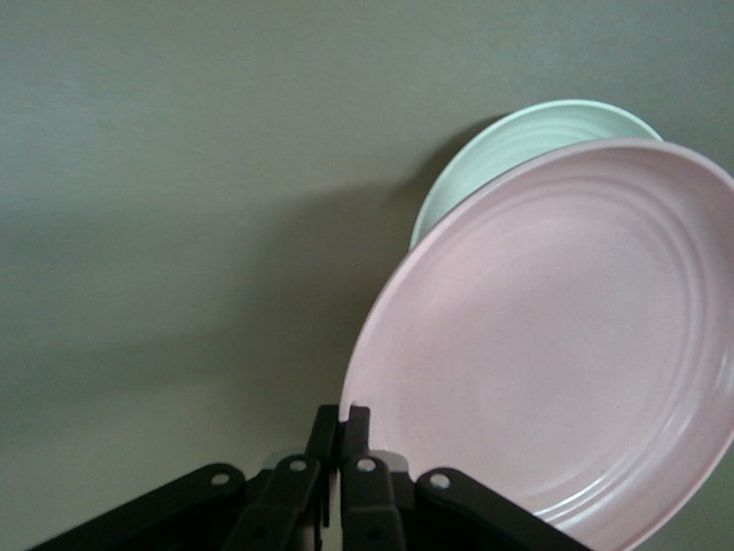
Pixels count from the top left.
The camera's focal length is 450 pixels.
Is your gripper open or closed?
Closed on a plate's rim
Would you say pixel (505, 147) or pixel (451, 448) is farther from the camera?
pixel (505, 147)
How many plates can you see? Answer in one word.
Two
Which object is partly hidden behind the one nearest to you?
The pale green plate is partly hidden behind the pink plate.
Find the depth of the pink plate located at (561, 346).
0.197m
